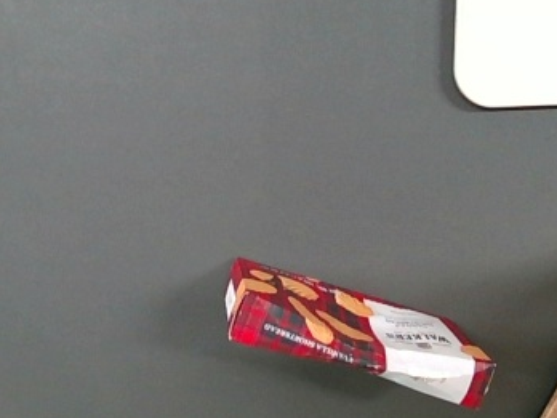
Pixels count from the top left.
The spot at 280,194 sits fifty-six centimetres from the camera.
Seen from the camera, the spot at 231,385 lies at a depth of fifty-eight centimetres.
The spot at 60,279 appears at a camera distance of fifty-five centimetres.
